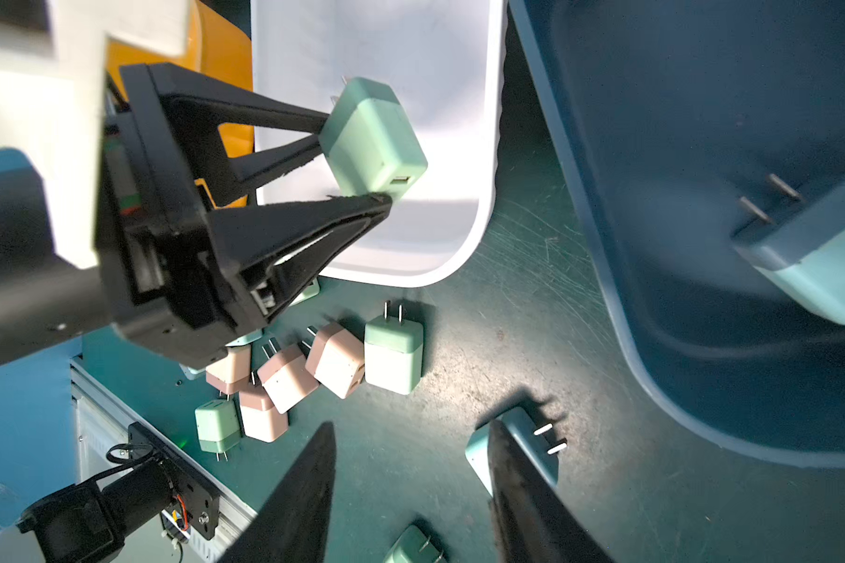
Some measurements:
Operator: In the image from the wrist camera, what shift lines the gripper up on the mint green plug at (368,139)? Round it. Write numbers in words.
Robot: Two centimetres to the left, seven centimetres up.
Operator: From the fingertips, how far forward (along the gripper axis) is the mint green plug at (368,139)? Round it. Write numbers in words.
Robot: Nine centimetres.
